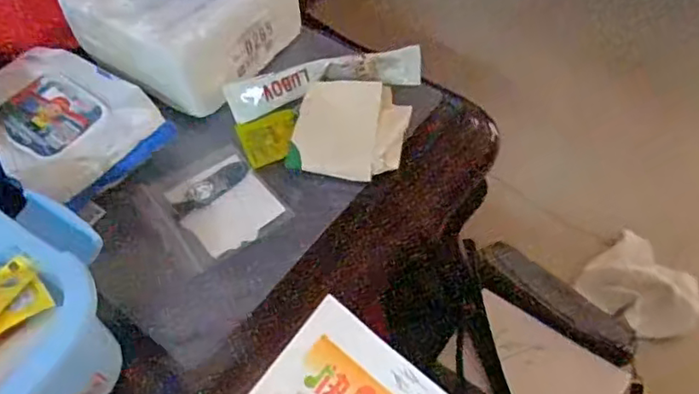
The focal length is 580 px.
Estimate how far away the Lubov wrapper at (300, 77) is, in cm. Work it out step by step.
Opposite edges: (227, 103), (421, 61)
Actual size: about 16.4 cm
Apparent size = sqrt((421 - 227)^2 + (103 - 61)^2) = 198 px
Distance from the camera = focal length * actual size / apparent size = 580 * 16.4 / 198 = 48.0 cm
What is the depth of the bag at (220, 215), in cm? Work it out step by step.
Opposite edges: (162, 241), (264, 183)
Actual size: about 8.7 cm
Apparent size = sqrt((264 - 162)^2 + (241 - 183)^2) = 117 px
Distance from the camera = focal length * actual size / apparent size = 580 * 8.7 / 117 = 43.1 cm
